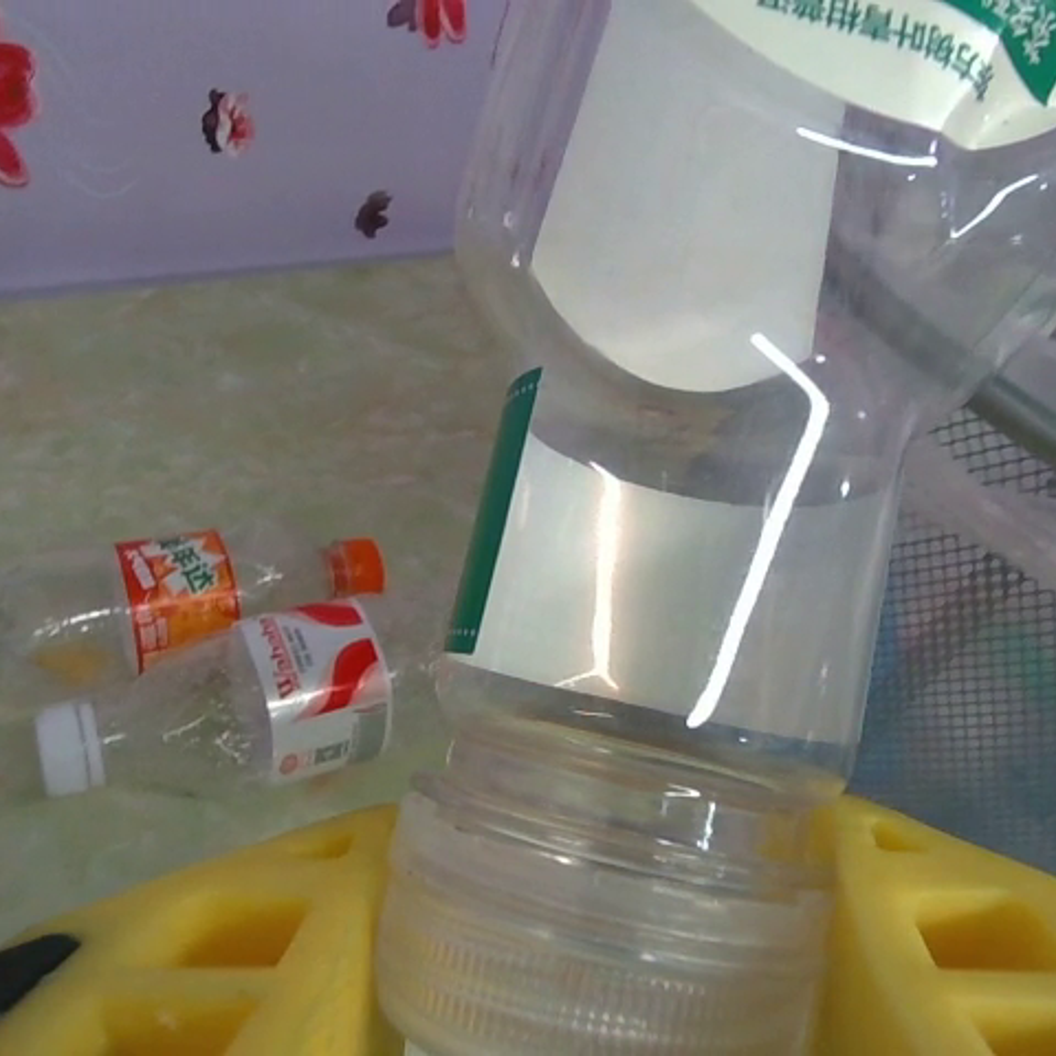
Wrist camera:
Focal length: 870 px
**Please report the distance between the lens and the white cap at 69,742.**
11.9 inches

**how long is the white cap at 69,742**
1.2 inches

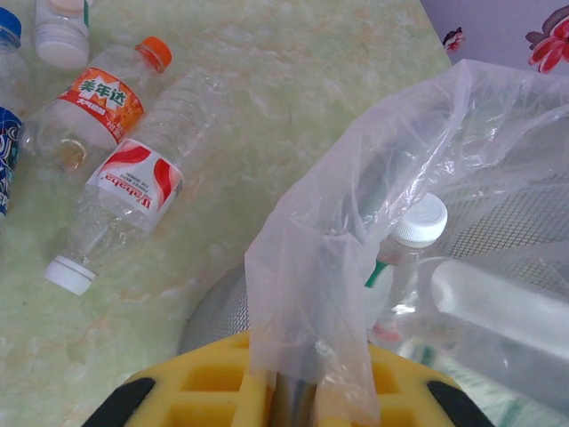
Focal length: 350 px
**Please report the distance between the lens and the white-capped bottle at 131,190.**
10.6 inches

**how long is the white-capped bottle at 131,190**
8.7 inches

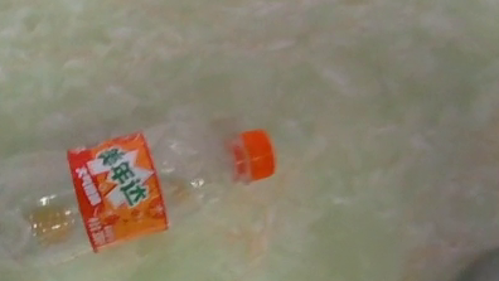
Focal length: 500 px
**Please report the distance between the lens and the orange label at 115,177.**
9.9 inches

